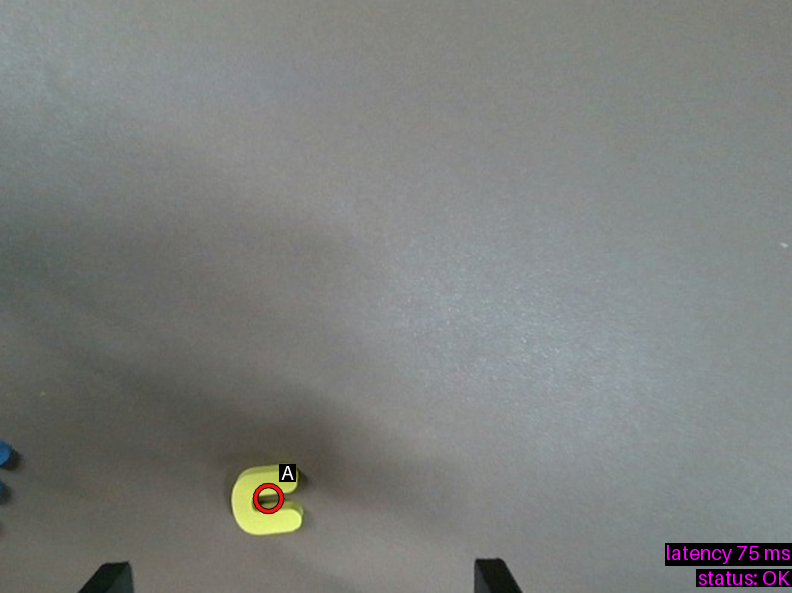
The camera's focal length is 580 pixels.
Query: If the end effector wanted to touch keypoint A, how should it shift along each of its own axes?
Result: 1.6 centimeters left, 0.3 centimeters up, 4.9 centimeters forward
